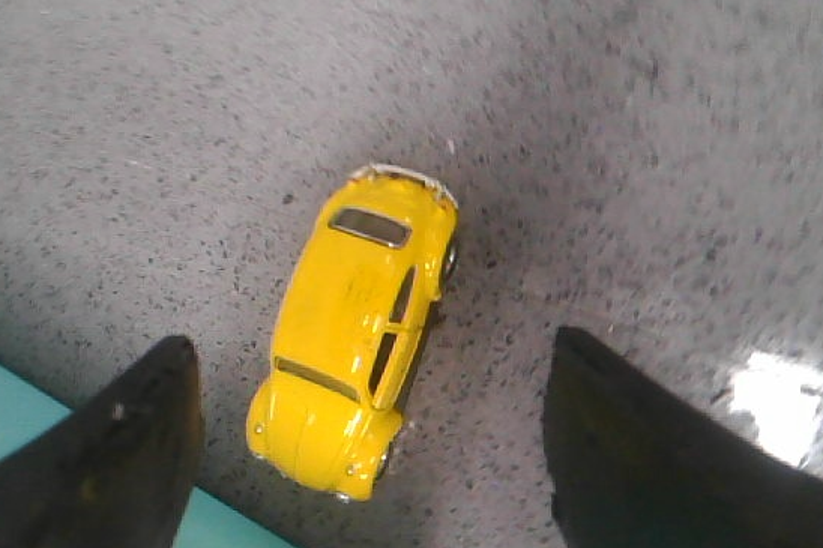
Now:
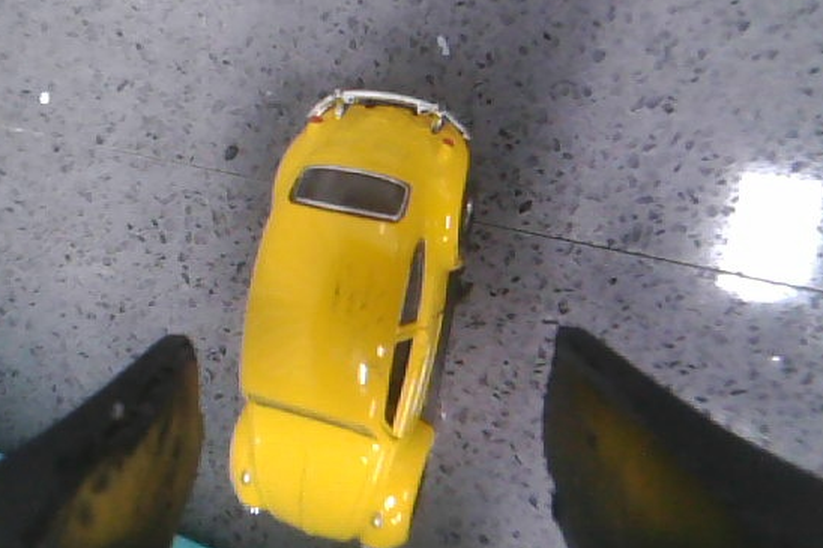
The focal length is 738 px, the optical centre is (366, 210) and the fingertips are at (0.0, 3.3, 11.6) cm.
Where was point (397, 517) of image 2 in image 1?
[365, 474]
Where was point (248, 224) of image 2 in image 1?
[290, 252]
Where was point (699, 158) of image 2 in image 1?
[616, 245]
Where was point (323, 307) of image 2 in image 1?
[339, 297]
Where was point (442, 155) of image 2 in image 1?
[437, 215]
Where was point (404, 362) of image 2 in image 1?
[388, 352]
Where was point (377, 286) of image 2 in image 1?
[378, 288]
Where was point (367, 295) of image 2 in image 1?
[370, 292]
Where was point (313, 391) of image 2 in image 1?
[321, 357]
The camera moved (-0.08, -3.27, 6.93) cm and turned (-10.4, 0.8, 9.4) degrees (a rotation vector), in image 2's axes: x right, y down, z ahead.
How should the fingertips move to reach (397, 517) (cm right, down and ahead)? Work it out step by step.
Match in image 1: (365, 474)
Lens distortion: small
Without the rotation = (365, 474) rotated by (10.4, -0.8, -9.4) degrees = (385, 329)
Disparity in y = 329 - 517 = -188 px
Pixels from centre = 329 - 210 = 119 px
Depth = (focal length · move down - pixels from centre · move ahead) / disparity = (738 · (-3.27) - 119 · 6.93) / (-188) = (-2413.26 - 824.67) / (-188) = -3237.93 / (-188) = 17.2 cm
Right of the camera = (x - centre x) · depth / focal length = (397 - 366) · 17.2 / 738 = 0.7 cm
Down from the camera = (y - centre y) · depth / focal length = (517 - 210) · 17.2 / 738 = 7.2 cm
Offset = (right, down, depth) - fingertips = (0.7, 7.2, 17.2) - (0.0, 3.3, 11.6) = (0.7, 3.9, 5.6) cm
If I closed now, would that point be between the fingertips? no
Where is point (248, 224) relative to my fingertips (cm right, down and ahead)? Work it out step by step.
Match in image 1: (290, 252)
Lens distortion: small
Without the rotation = (290, 252) rotated by (10.4, -0.8, -9.4) degrees = (276, 131)
Disparity in y = 131 - 224 = -93 px
Pixels from centre = 131 - 210 = -79 px
Depth = (focal length · move down - pixels from centre · move ahead) / disparity = (738 · (-3.27) - (-79) · 6.93) / (-93) = (-2413.26 - (-547.47)) / (-93) = -1865.79 / (-93) = 20.1 cm
Right of the camera = (x - centre x) · depth / focal length = (248 - 366) · 20.1 / 738 = -3.2 cm
Down from the camera = (y - centre y) · depth / focal length = (224 - 210) · 20.1 / 738 = 0.4 cm
Offset = (right, down, depth) - fingertips = (-3.2, 0.4, 20.1) - (0.0, 3.3, 11.6) = (-3.2, -2.9, 8.5) cm
If I closed now, would that point be between the fingertips? no
